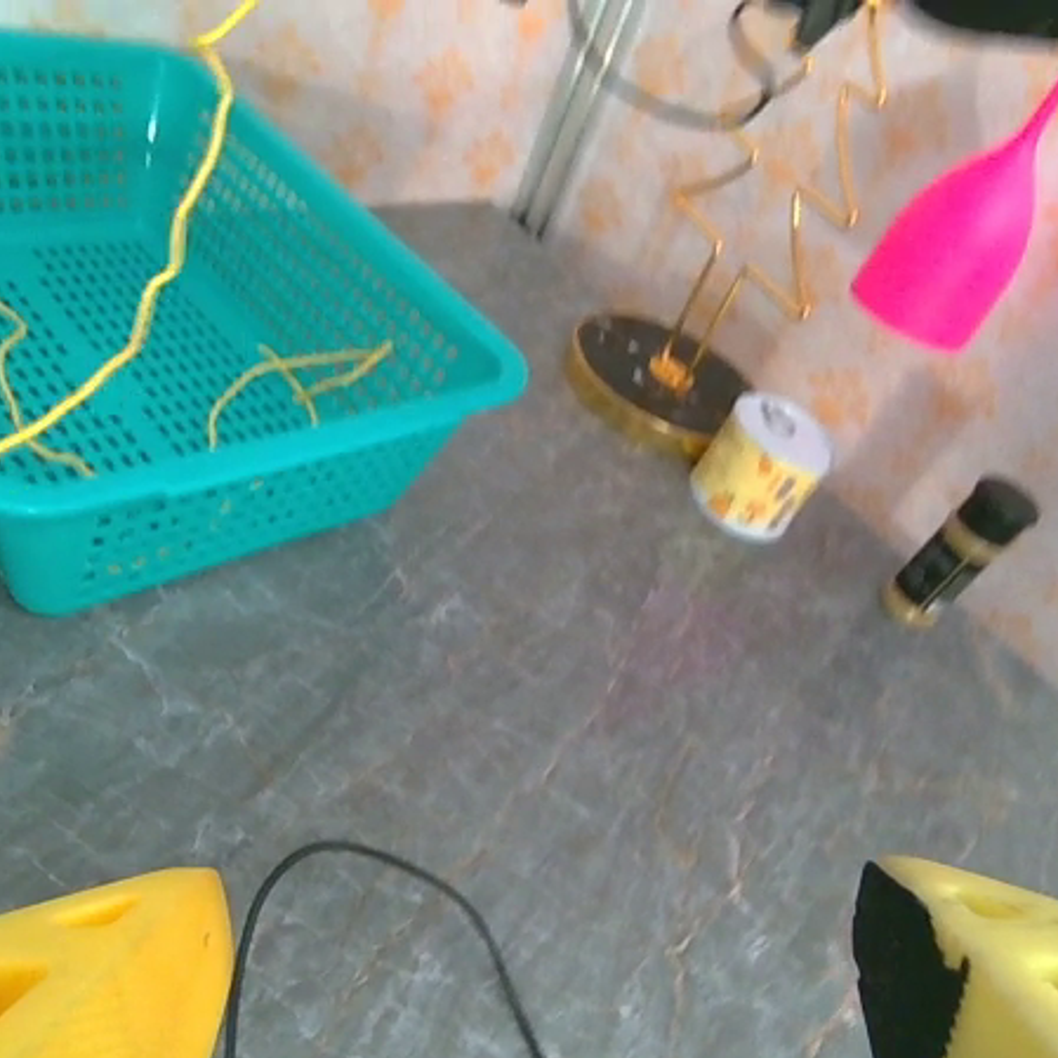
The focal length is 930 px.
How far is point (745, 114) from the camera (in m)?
0.712
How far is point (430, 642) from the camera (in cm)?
44.8
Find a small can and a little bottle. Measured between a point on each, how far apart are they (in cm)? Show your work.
Small can: pixel (762, 460), depth ≈ 57.2 cm
Little bottle: pixel (955, 550), depth ≈ 56.1 cm
Gap in the image plane ≈ 12.8 cm
Depth gap = 57.2 - 56.1 = 1.1 cm
Total distance = √(gap in the image plane² + depth gap²) = √(12.8² + 1.1²) = 12.8 cm
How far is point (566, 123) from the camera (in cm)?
80.9
